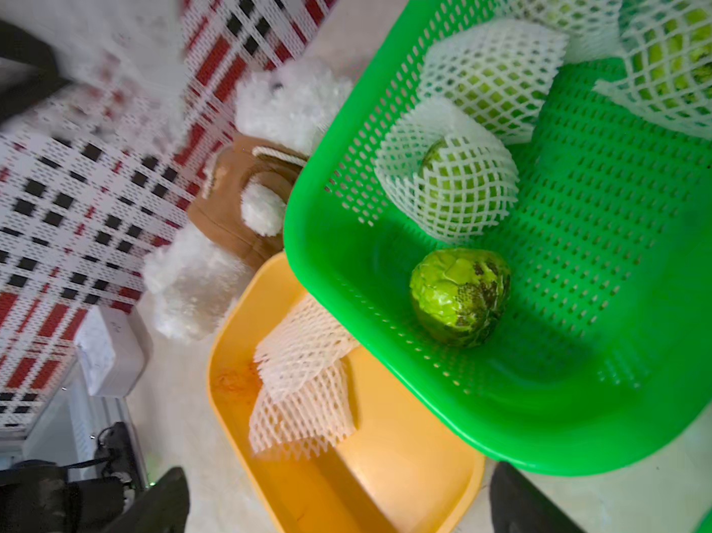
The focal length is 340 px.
**Keeping the yellow tray at [364, 507] where it is, which way must the small green basket at [654, 240] be moved to reach it, right or left?**
left

**Which vertical direction in the frame moves the gripper away from the yellow tray at [364, 507]?**
up

**As the image shows it, is the small green basket at [654, 240] left or right of the green custard apple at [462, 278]?**
right

**Assuming the yellow tray at [364, 507] stays put, should the green custard apple be carried down or up in the picture to reach it?**
down

**Is the small green basket at [654, 240] down or up from the yellow tray at [364, 507], going by the image?**
up

